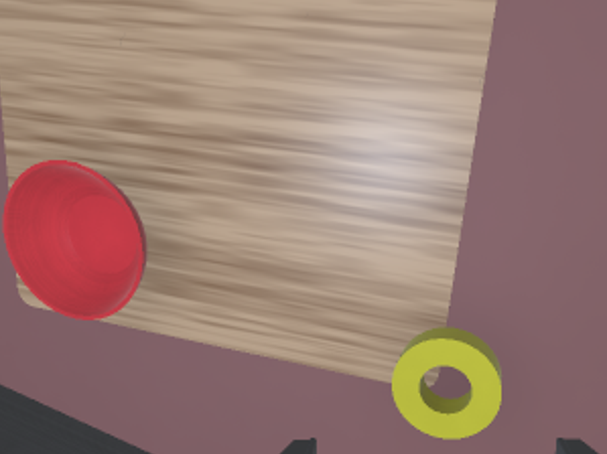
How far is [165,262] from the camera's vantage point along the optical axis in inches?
14.69

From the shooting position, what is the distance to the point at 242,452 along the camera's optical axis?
382mm

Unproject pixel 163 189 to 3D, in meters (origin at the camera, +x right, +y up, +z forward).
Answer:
(-0.091, 0.024, 0.363)

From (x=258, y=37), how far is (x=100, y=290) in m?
0.20

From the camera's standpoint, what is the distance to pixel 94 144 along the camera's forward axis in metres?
0.38

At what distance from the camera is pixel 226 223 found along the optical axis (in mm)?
350

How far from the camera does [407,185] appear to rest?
0.30 meters

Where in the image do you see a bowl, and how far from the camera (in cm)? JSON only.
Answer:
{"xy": [74, 240], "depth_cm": 39.3}

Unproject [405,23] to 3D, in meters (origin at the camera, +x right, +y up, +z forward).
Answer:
(0.056, 0.111, 0.287)

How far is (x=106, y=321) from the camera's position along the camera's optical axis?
0.40m

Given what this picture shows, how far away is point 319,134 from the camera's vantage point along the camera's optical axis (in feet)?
1.04

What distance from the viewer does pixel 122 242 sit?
0.38 m
